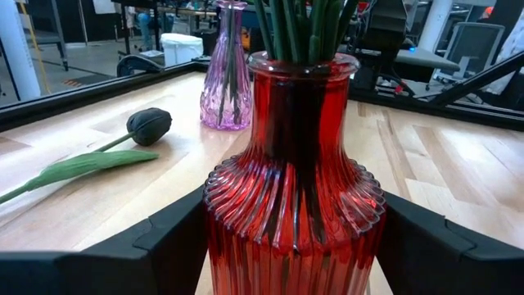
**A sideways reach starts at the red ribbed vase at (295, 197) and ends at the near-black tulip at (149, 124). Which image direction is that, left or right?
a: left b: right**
a

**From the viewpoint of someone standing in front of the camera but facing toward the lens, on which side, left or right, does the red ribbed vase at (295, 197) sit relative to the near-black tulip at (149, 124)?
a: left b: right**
a

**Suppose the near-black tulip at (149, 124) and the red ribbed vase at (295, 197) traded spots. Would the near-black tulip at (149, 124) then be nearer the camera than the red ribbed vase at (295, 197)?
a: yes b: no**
a

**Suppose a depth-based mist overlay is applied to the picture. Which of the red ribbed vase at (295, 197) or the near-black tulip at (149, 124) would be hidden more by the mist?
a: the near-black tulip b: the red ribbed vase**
a

